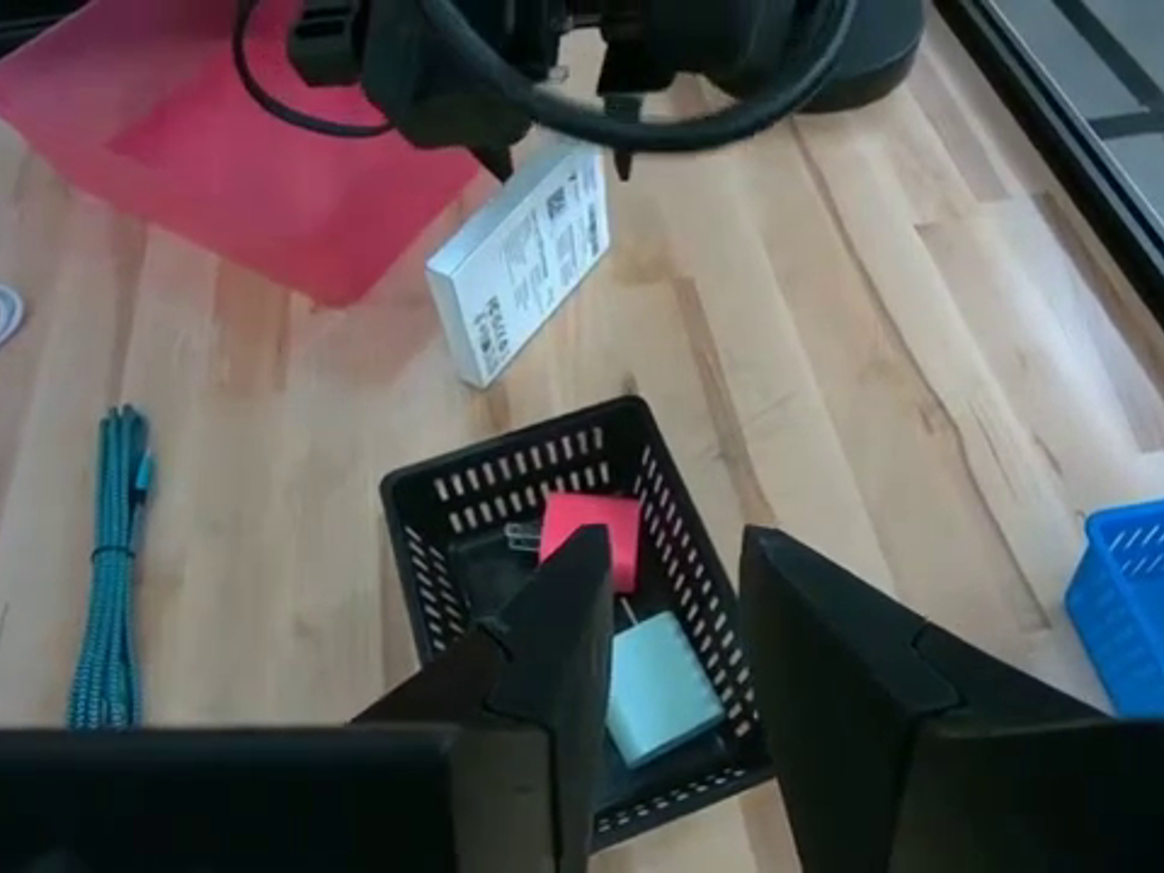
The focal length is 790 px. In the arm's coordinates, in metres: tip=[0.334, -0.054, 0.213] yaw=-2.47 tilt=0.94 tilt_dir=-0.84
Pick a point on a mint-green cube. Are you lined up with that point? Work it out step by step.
Mint-green cube: at (663, 687)
Where the gripper would land if lowered straight down: (689, 788)
Gap right in the picture ≈ -0.009 m
Gap up in the picture ≈ 0.037 m
Picture right, in the arm's axes = (cos(yaw), sin(yaw)) = (cos(-2.47), sin(-2.47)) = (-0.783, -0.622)
Picture up, in the arm's axes = (-sin(yaw), cos(yaw)) = (0.622, -0.783)
Move = gap right · picture right + gap up · picture up = -0.009 · (-0.783, -0.622) + 0.037 · (0.622, -0.783) = (0.030, -0.023) m
Target = tip + move = (0.334, -0.054) + (0.030, -0.023) = (0.364, -0.077) m
Length of the move = √(0.030² + (-0.023)²) = 0.038 m
Lined up (within 0.02 m)? 0.038 ≥ 0.02, so no
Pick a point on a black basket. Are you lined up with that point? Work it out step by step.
Black basket: at (425, 525)
Where the gripper would land if lowered straight down: (689, 788)
Gap right in the picture ≈ -0.108 m
Gap up in the picture ≈ 0.106 m
Picture right, in the arm's axes = (cos(yaw), sin(yaw)) = (cos(-2.47), sin(-2.47)) = (-0.783, -0.622)
Picture up, in the arm's axes = (-sin(yaw), cos(yaw)) = (0.622, -0.783)
Move = gap right · picture right + gap up · picture up = -0.108 · (-0.783, -0.622) + 0.106 · (0.622, -0.783) = (0.150, -0.016) m
Target = tip + move = (0.334, -0.054) + (0.150, -0.016) = (0.484, -0.070) m
Length of the move = √(0.150² + (-0.016)²) = 0.151 m
Lined up (within 0.02 m)? 0.151 ≥ 0.02, so no
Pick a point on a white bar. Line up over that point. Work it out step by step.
White bar: at (527, 255)
Where the gripper would land if lowered straight down: (689, 788)
Gap right in the picture ≈ -0.068 m
Gap up in the picture ≈ 0.234 m
Picture right, in the arm's axes = (cos(yaw), sin(yaw)) = (cos(-2.47), sin(-2.47)) = (-0.783, -0.622)
Picture up, in the arm's axes = (-sin(yaw), cos(yaw)) = (0.622, -0.783)
Move = gap right · picture right + gap up · picture up = -0.068 · (-0.783, -0.622) + 0.234 · (0.622, -0.783) = (0.199, -0.141) m
Target = tip + move = (0.334, -0.054) + (0.199, -0.141) = (0.533, -0.195) m
Length of the move = √(0.199² + (-0.141)²) = 0.244 m
Lined up before moving (within 0.02 m)? 0.244 ≥ 0.02, so no
